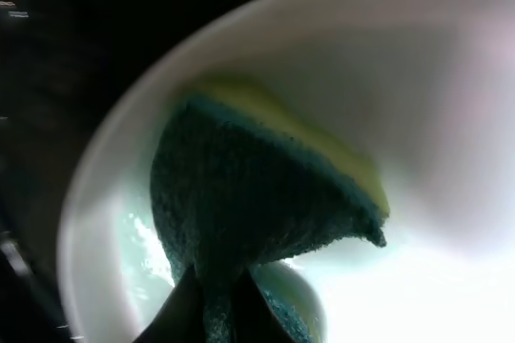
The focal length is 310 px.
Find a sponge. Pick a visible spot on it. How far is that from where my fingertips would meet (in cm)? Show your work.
Where the fingertips would meet: pixel (212, 281), depth ≈ 9.5 cm
Sponge: pixel (265, 191), depth ≈ 8.3 cm
Ahead = object depth - fingertip depth = 8.3 - 9.5 = -1.2 cm
Right of the fingertips ≈ 1.4 cm
Down from the fingertips ≈ -2.9 cm
Total distance = sqrt(ahead^2 + right^2 + down^2) = sqrt((-1.2)^2 + 1.4^2 + (-2.9)^2) = 3.4 cm
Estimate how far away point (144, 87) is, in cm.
9.2
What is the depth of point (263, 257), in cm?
8.5
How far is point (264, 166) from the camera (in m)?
0.08
